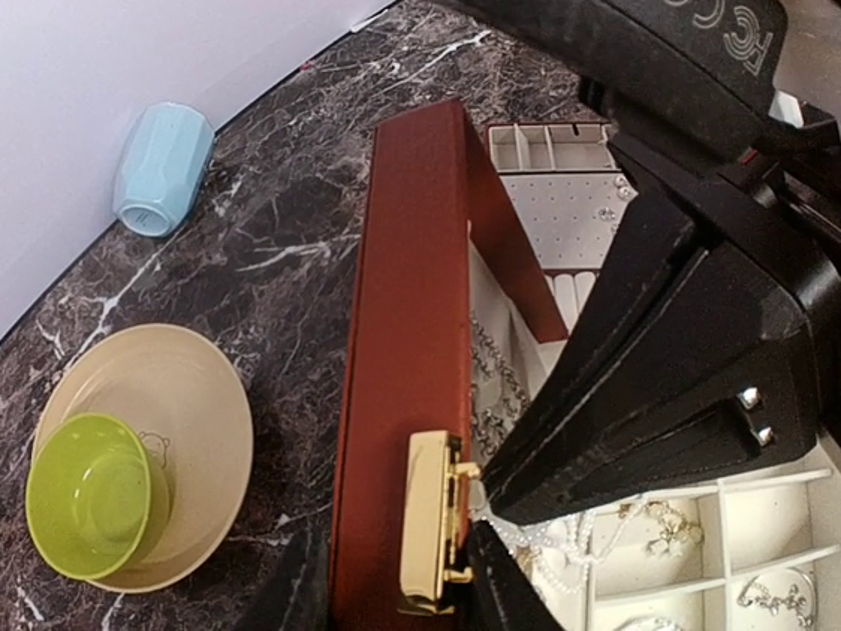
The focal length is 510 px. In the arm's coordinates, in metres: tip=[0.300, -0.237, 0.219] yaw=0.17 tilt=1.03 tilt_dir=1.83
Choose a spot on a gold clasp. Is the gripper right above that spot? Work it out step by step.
Gold clasp: pixel (434, 467)
Spot straight below the gripper: (393, 545)
Error right in the picture: about 0.010 m
Error up in the picture: about 0.012 m
Picture right, in the arm's axes = (cos(yaw), sin(yaw)) = (cos(0.17), sin(0.17)) = (0.986, 0.169)
Picture up, in the arm's axes = (-sin(yaw), cos(yaw)) = (-0.169, 0.986)
Move = error right * picture right + error up * picture up = 0.010 * (0.986, 0.169) + 0.012 * (-0.169, 0.986) = (0.008, 0.014) m
New position = tip + move = (0.300, -0.237) + (0.008, 0.014) = (0.308, -0.223) m
Length of the move = sqrt(0.008^2 + 0.014^2) = 0.016 m
Lined up (within 0.02 m)? 0.016 < 0.02, so yes
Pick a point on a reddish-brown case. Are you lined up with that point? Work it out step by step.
Reddish-brown case: pixel (434, 181)
Spot straight below the gripper: (393, 545)
Error right in the picture: about 0.015 m
Error up in the picture: about 0.085 m
Picture right, in the arm's axes = (cos(yaw), sin(yaw)) = (cos(0.17), sin(0.17)) = (0.986, 0.169)
Picture up, in the arm's axes = (-sin(yaw), cos(yaw)) = (-0.169, 0.986)
Move = error right * picture right + error up * picture up = 0.015 * (0.986, 0.169) + 0.085 * (-0.169, 0.986) = (0.000, 0.086) m
New position = tip + move = (0.300, -0.237) + (0.000, 0.086) = (0.300, -0.151) m
Length of the move = sqrt(0.000^2 + 0.086^2) = 0.086 m
Lined up (within 0.02 m)? 0.086 >= 0.02, so no
